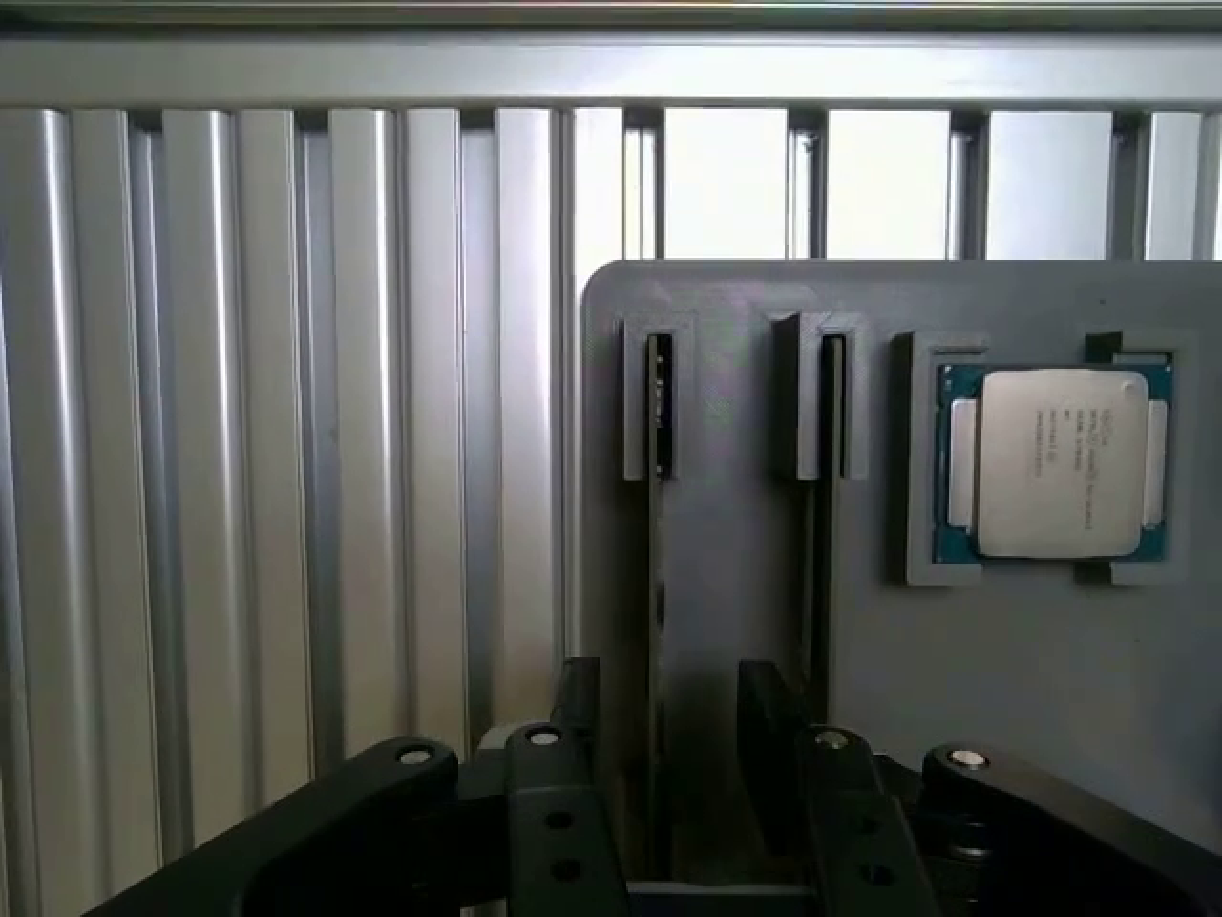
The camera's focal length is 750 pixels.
Please state where the processor is relative to the camera as three numbers (x, y, z) in millimetres, using axes x right, y down, z forward.
101, -1, 166
Taking the camera as the origin, where is the ram? Express it as x, y, z in millimetres along x right, y down, z forward.
11, -12, 163
